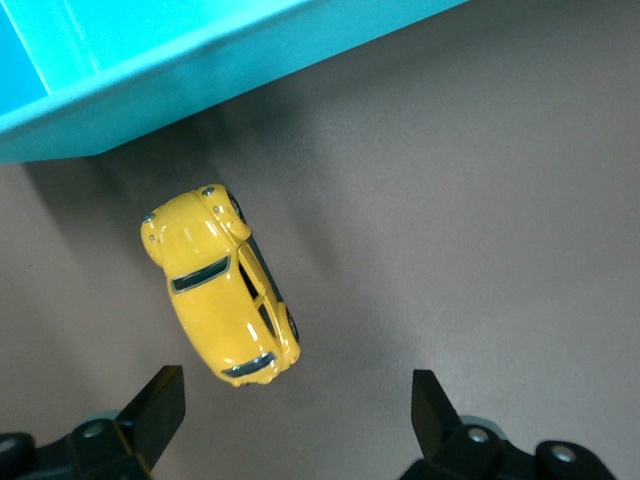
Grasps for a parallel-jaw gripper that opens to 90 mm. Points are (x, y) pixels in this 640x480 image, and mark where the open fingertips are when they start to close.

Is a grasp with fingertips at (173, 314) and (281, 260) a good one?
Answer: Yes

